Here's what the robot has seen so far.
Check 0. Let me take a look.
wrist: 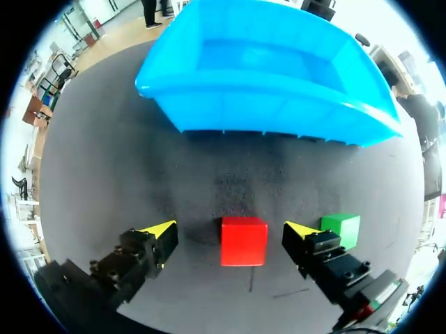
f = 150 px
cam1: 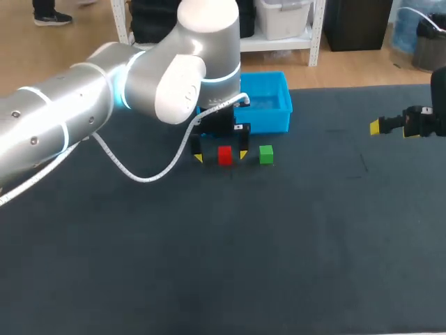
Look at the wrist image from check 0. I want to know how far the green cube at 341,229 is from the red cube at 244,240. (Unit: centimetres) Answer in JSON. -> {"answer_cm": 8.1}
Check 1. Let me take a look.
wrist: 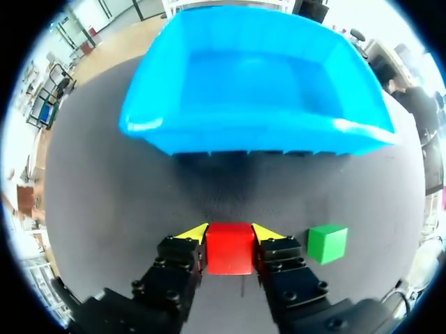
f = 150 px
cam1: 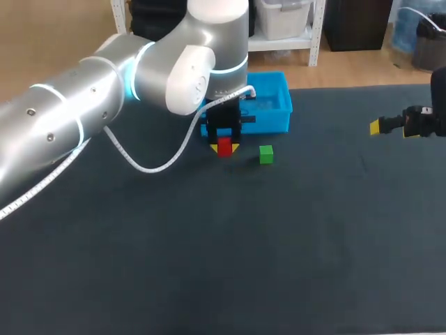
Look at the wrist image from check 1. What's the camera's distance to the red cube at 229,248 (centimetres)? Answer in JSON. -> {"answer_cm": 8.5}
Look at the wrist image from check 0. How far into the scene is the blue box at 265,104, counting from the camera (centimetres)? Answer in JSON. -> {"answer_cm": 7.5}
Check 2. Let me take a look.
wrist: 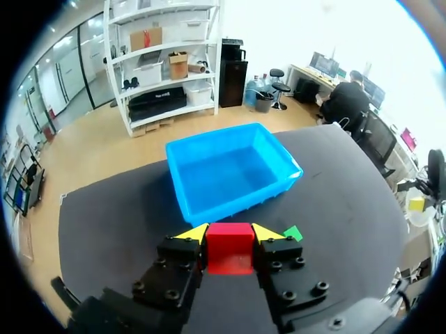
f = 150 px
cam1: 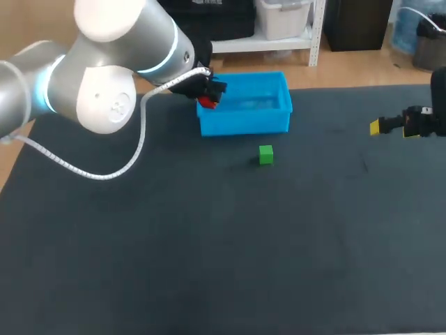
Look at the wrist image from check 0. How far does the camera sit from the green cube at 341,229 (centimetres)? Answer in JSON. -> {"answer_cm": 8.6}
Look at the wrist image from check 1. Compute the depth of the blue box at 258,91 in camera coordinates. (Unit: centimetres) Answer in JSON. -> {"answer_cm": 14.0}
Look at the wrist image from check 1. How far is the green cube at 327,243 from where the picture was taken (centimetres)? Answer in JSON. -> {"answer_cm": 9.1}
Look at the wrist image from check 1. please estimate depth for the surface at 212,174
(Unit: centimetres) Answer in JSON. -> {"answer_cm": 13.0}
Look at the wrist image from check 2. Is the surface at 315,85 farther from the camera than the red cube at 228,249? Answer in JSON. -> {"answer": true}
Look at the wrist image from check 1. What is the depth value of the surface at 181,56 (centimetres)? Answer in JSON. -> {"answer_cm": 12.4}
